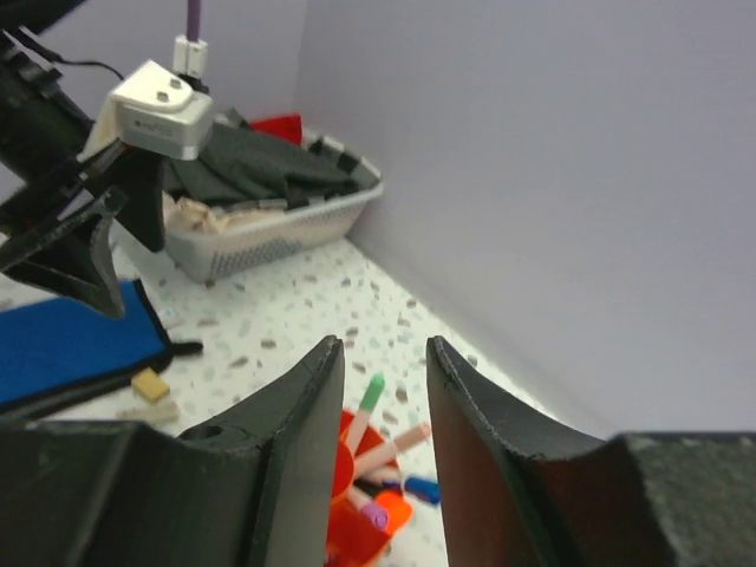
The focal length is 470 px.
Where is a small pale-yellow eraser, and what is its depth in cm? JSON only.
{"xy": [145, 383], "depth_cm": 47.3}
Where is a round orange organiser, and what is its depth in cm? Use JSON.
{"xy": [356, 543], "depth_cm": 34.8}
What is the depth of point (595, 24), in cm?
46.1
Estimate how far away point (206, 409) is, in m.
0.483
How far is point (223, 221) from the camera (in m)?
0.538
